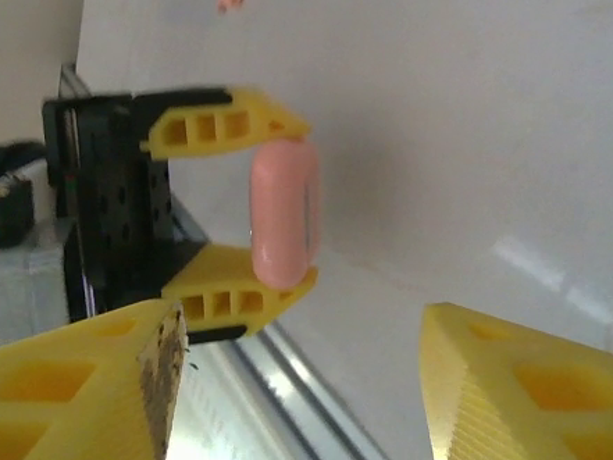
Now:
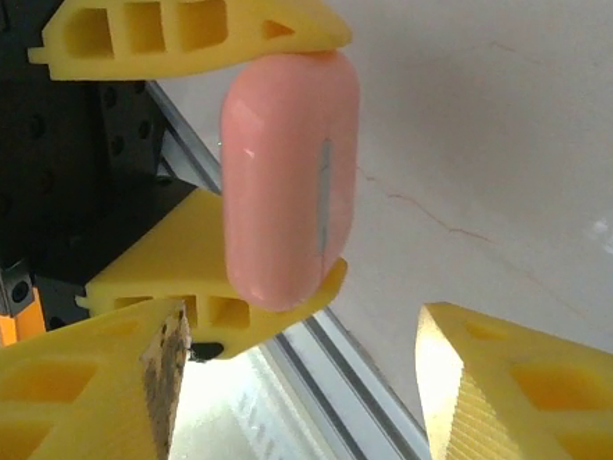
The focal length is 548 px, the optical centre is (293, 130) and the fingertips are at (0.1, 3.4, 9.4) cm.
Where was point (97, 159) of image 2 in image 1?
[145, 224]
